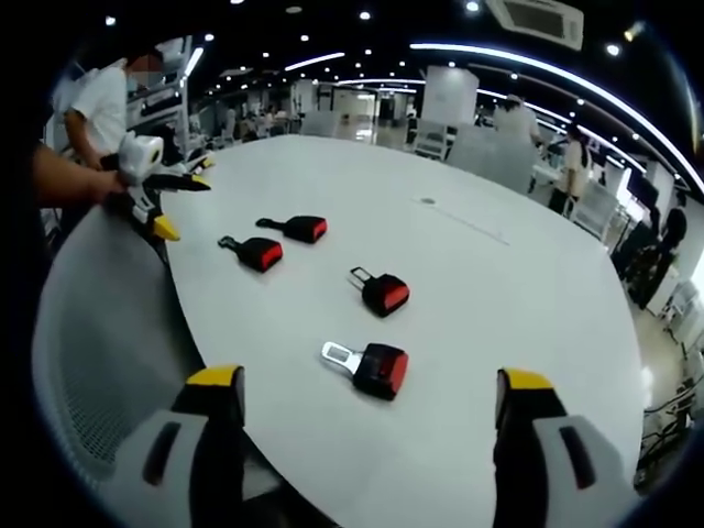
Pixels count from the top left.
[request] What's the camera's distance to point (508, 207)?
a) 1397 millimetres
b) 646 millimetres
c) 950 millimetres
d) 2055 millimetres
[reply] b) 646 millimetres
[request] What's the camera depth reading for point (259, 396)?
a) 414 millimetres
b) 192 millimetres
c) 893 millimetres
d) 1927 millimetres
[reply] b) 192 millimetres
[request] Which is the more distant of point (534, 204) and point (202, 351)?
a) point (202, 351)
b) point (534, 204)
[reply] b) point (534, 204)
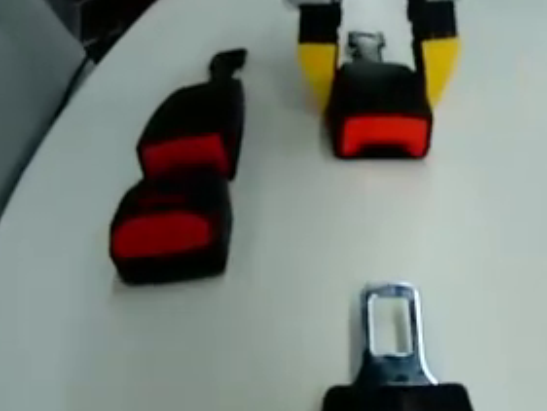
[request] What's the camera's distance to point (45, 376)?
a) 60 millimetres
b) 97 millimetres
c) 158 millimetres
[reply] c) 158 millimetres
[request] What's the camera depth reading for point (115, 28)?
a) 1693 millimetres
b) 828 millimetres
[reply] a) 1693 millimetres
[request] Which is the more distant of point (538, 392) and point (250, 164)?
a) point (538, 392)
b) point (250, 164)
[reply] b) point (250, 164)
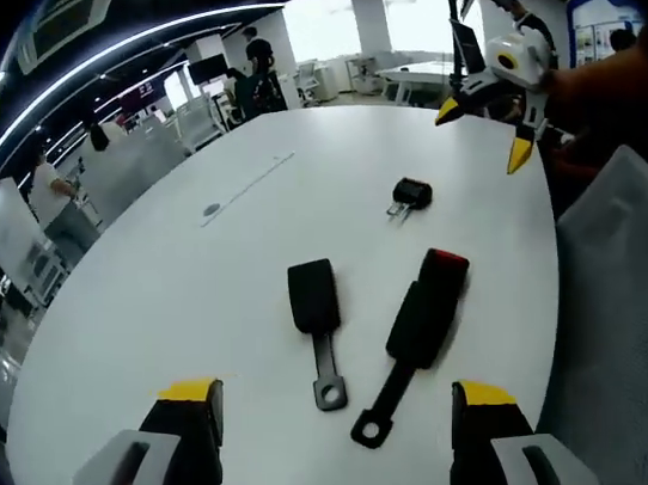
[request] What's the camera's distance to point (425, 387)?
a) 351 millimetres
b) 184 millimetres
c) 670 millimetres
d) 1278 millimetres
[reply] b) 184 millimetres
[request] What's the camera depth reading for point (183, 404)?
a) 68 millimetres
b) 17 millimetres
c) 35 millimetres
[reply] a) 68 millimetres
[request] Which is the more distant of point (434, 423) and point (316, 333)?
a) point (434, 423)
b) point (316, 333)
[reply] b) point (316, 333)
